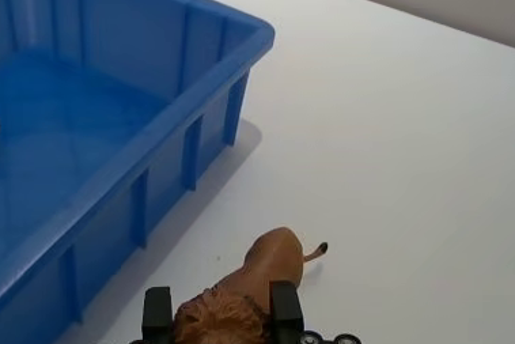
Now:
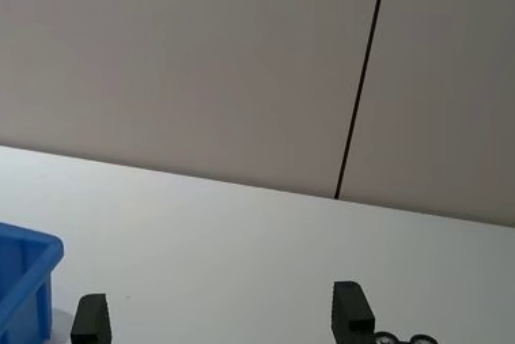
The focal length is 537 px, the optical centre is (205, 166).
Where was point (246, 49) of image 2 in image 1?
out of view
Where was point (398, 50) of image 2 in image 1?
out of view
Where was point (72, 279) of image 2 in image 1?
[259, 91]
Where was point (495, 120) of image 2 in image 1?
out of view
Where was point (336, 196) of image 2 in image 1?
out of view
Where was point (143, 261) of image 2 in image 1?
[342, 90]
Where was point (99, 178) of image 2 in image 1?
out of view
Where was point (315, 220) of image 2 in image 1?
out of view
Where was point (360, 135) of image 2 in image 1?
out of view
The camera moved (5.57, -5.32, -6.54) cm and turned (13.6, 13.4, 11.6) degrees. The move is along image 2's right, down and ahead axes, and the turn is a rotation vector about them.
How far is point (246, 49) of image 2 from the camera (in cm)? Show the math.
Same point in image 1: out of view, so can't triangulate
Depth by eye ≈ 54.1 cm
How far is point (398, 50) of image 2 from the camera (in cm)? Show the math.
Same point in image 1: out of view, so can't triangulate
Depth by eye ≈ 51.3 cm
